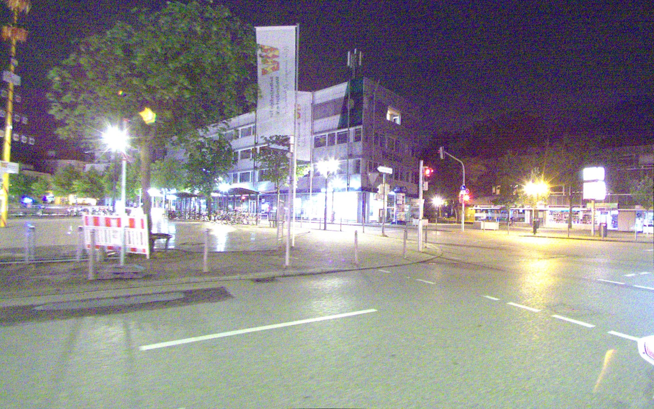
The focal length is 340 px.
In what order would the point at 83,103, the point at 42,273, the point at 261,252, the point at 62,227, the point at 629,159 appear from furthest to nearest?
the point at 629,159
the point at 62,227
the point at 261,252
the point at 83,103
the point at 42,273

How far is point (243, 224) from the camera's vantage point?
22079mm

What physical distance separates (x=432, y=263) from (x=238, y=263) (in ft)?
17.2

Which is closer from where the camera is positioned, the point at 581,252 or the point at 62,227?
the point at 581,252

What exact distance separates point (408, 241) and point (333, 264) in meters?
7.86

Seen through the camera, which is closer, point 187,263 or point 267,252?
point 187,263

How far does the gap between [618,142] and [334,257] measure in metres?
51.4

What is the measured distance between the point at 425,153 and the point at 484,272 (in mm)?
67840

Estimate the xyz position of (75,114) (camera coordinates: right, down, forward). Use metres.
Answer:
(-6.24, -2.19, 8.25)

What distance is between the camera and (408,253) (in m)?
11.4

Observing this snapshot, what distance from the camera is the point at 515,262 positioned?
10.3 metres

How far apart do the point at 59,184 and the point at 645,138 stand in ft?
306

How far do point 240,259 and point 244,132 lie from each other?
5000cm

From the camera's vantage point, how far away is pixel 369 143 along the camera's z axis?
128 ft

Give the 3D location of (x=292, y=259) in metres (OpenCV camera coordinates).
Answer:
(-1.01, 1.37, 9.06)

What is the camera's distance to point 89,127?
325 inches

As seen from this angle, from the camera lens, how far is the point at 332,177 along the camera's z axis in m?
40.6

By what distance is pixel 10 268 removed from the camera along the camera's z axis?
671 centimetres

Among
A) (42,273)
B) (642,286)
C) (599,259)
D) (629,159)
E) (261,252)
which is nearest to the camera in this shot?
(42,273)

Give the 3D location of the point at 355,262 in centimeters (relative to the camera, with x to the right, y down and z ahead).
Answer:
(73, 148, 929)

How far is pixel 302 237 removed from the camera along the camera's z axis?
15354 millimetres

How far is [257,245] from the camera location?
1178 cm

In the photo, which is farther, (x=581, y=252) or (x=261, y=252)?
(x=581, y=252)
